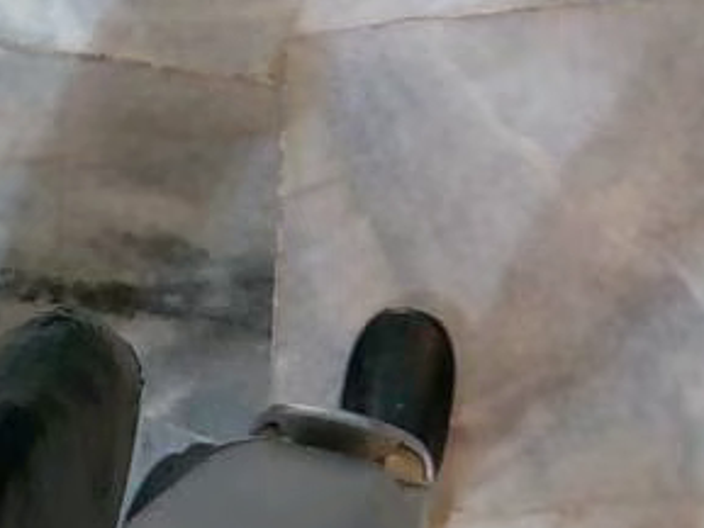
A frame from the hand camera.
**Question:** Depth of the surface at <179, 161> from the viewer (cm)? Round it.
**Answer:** The z-distance from the camera to the surface at <179, 161> is 65 cm.

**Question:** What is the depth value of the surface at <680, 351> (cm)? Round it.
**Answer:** The surface at <680, 351> has a depth from the camera of 62 cm.

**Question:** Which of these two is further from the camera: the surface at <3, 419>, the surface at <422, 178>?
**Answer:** Depth comparison of the surface at <3, 419> and the surface at <422, 178>: the farther is the surface at <422, 178>.

